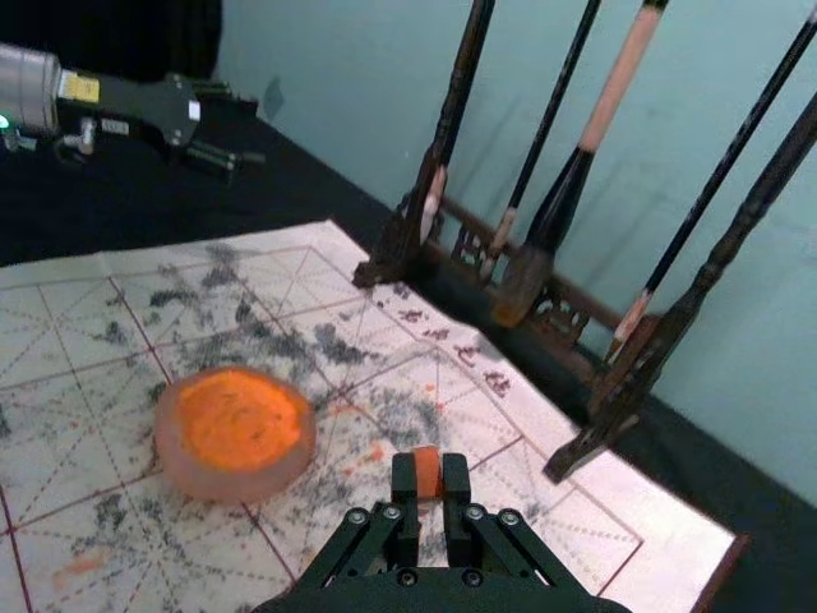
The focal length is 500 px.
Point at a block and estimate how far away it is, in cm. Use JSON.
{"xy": [428, 474], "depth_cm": 15.4}
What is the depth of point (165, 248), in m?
0.469
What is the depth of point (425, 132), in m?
0.607
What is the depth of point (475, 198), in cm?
57.4
